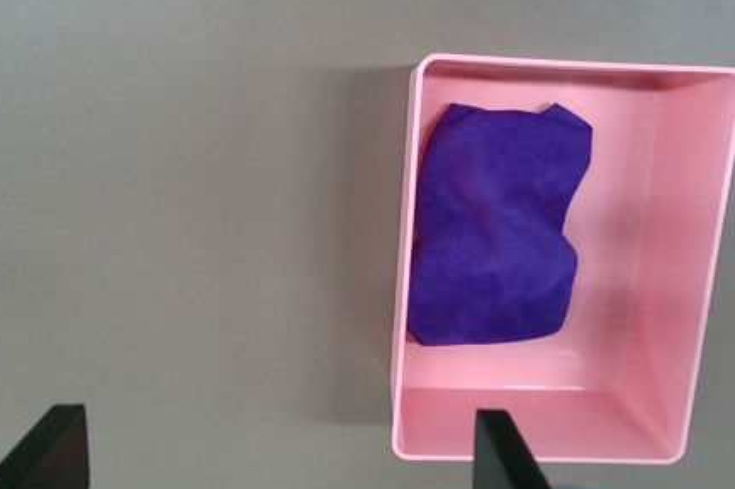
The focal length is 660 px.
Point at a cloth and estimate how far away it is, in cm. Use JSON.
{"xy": [503, 172], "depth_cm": 55.8}
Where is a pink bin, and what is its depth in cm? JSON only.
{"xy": [593, 393], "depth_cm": 62.7}
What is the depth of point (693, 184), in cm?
52.7
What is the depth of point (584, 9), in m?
0.556
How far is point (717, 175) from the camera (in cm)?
49.8
